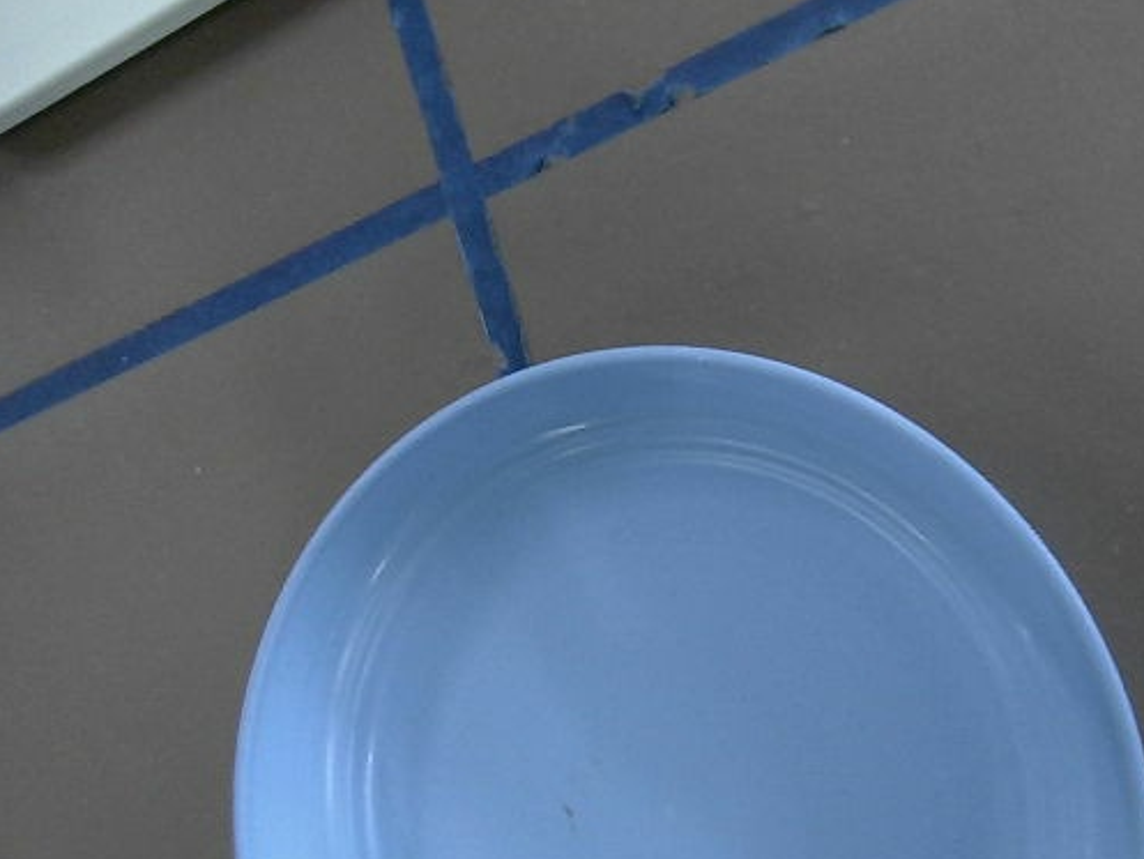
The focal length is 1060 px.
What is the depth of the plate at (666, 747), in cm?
23.2
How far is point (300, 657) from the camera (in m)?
0.252
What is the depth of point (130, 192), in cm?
29.6
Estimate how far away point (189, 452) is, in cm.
28.8
